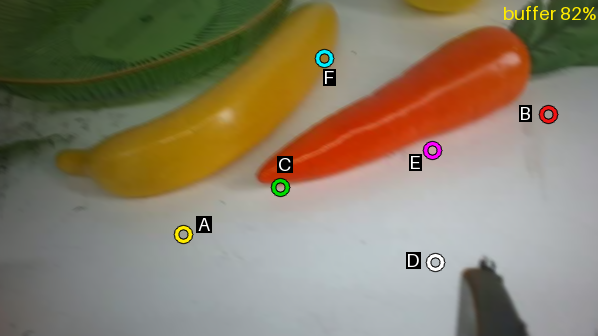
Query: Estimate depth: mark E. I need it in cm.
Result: About 31 cm from the camera.
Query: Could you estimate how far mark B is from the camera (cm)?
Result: Around 32 cm.
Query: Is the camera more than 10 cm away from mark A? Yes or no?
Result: yes
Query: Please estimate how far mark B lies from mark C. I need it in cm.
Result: Estimated: 14 cm.
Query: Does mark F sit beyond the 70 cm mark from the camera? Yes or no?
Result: no
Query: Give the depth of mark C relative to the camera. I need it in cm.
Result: It's roughly 31 cm from the lens.
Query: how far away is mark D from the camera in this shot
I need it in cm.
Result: Around 26 cm.
